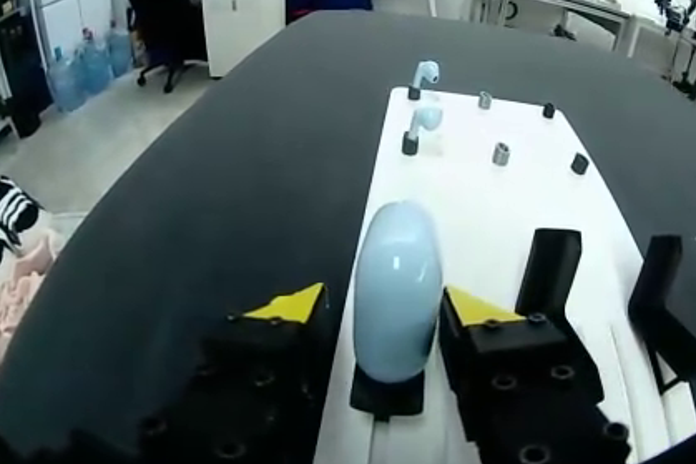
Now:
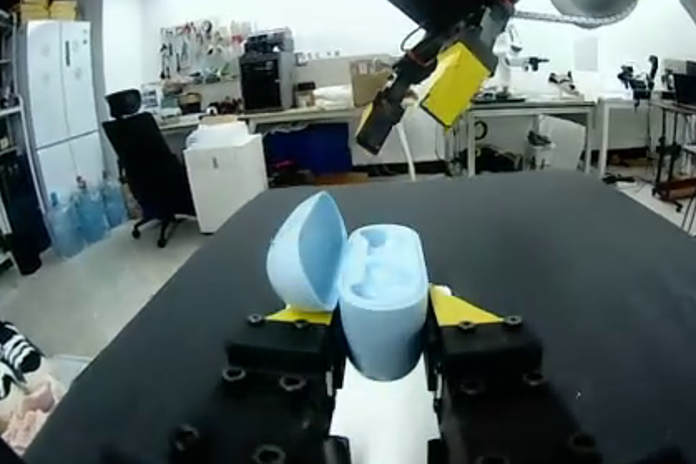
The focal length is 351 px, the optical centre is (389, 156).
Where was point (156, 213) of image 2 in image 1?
[165, 59]
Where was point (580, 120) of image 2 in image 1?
[611, 28]
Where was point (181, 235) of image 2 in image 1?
[189, 80]
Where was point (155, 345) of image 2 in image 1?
[209, 147]
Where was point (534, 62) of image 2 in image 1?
out of view
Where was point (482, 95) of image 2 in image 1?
out of view
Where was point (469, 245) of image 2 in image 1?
[559, 84]
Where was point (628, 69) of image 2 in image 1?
out of view
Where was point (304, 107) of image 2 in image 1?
out of view
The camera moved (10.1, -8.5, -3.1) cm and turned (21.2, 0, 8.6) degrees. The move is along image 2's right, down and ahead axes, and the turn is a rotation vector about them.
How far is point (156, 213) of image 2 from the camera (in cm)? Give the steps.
In image 1: (165, 59)
Lens distortion: too large to triangulate
Depth: about 219.8 cm
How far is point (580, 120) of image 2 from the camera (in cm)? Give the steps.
In image 1: (611, 28)
Lens distortion: too large to triangulate
Depth: about 239.5 cm
